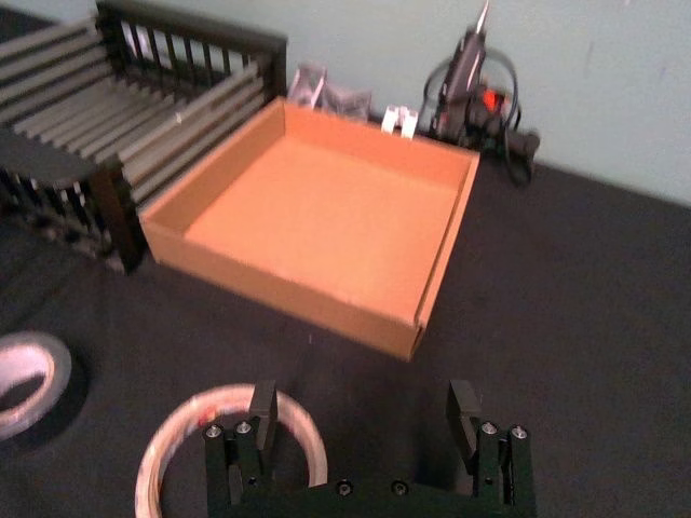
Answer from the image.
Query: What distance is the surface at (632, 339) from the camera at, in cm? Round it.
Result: Maybe 30 centimeters.
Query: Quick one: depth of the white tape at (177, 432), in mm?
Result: Approximately 226 millimeters.
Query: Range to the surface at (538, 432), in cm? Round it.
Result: About 25 centimeters.
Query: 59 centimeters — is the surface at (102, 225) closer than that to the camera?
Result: Yes
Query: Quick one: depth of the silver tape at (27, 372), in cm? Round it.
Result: The silver tape at (27, 372) sits about 24 centimeters away.
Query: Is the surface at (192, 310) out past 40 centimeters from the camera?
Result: No
